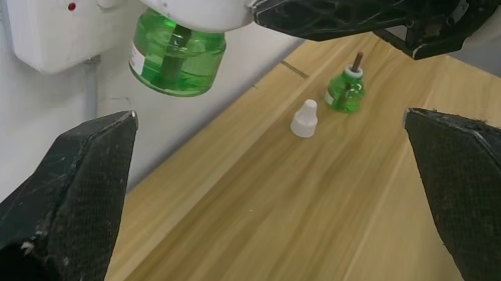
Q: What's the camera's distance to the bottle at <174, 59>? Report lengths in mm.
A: Roughly 174 millimetres.
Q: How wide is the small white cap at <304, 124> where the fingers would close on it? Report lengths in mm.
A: Roughly 26 millimetres.
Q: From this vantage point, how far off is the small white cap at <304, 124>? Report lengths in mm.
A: Roughly 431 millimetres.
